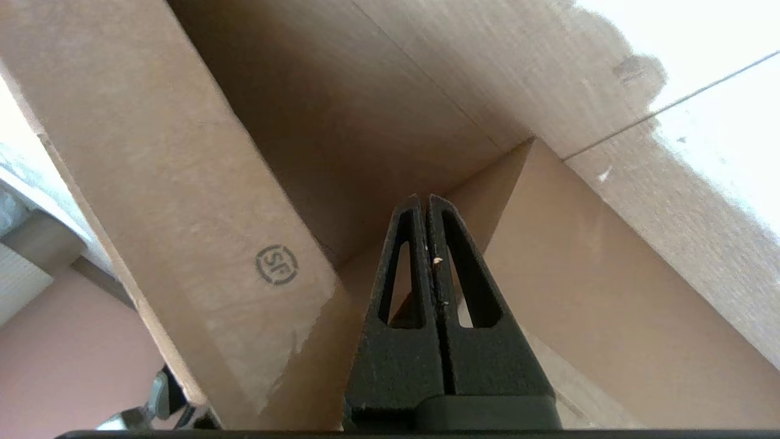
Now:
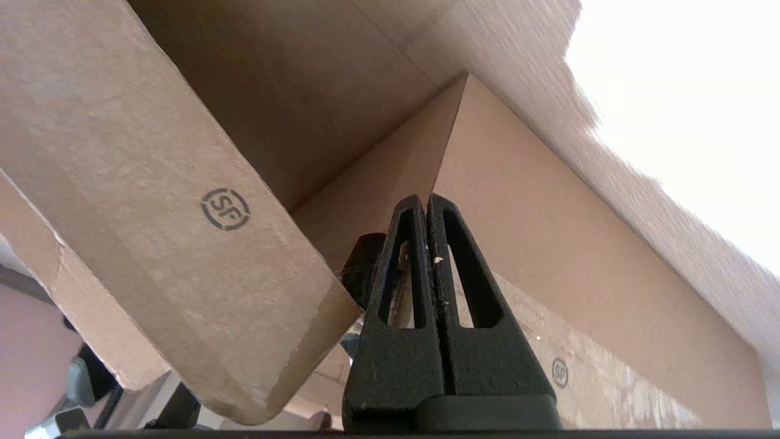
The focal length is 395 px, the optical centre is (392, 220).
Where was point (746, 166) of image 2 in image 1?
out of view
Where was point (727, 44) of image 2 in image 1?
out of view
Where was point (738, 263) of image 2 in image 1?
out of view
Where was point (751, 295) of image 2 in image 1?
out of view
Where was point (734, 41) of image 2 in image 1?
out of view
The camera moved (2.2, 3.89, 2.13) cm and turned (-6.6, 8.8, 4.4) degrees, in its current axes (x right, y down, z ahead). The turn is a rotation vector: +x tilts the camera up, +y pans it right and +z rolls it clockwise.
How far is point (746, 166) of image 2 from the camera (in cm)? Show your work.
Match in image 1: out of view, so can't triangulate
Depth by eye: about 17.1 cm
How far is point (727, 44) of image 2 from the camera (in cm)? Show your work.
Match in image 1: out of view, so can't triangulate
Depth by eye: about 13.5 cm
